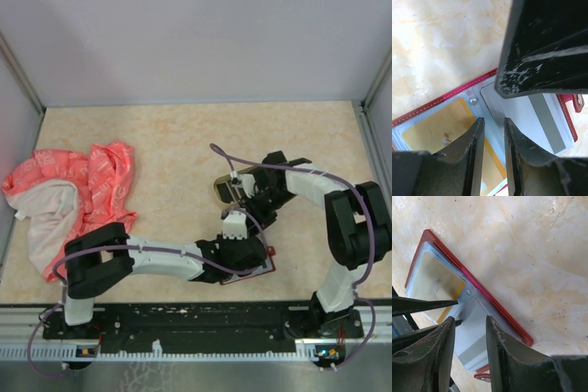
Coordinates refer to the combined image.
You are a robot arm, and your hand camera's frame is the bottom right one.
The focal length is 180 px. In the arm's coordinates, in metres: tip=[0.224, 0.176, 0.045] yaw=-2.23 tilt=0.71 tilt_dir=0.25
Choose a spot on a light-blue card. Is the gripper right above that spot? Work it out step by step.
Light-blue card: pixel (471, 336)
Where the gripper would land: (488, 304)
Gap right in the picture ≈ -0.017 m
Gap up in the picture ≈ -0.043 m
Picture right, in the arm's axes = (cos(yaw), sin(yaw)) = (cos(-2.23), sin(-2.23)) = (-0.612, -0.790)
Picture up, in the arm's axes = (-sin(yaw), cos(yaw)) = (0.790, -0.612)
Move = gap right × picture right + gap up × picture up = -0.017 × (-0.612, -0.790) + (-0.043) × (0.790, -0.612) = (-0.024, 0.040) m
Goal = tip + move = (0.224, 0.176) + (-0.024, 0.040) = (0.200, 0.216) m
Length of the move = √((-0.024)² + 0.040²) = 0.047 m
Lined up (within 0.02 m)? 0.047 ≥ 0.02, so no
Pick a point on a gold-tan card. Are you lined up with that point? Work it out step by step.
Gold-tan card: pixel (434, 284)
Where the gripper would land: (488, 304)
Gap right in the picture ≈ -0.073 m
Gap up in the picture ≈ 0.004 m
Picture right, in the arm's axes = (cos(yaw), sin(yaw)) = (cos(-2.23), sin(-2.23)) = (-0.612, -0.790)
Picture up, in the arm's axes = (-sin(yaw), cos(yaw)) = (0.790, -0.612)
Move = gap right × picture right + gap up × picture up = -0.073 × (-0.612, -0.790) + 0.004 × (0.790, -0.612) = (0.048, 0.055) m
Goal = tip + move = (0.224, 0.176) + (0.048, 0.055) = (0.272, 0.231) m
Length of the move = √(0.048² + 0.055²) = 0.073 m
Lined up (within 0.02 m)? 0.073 ≥ 0.02, so no
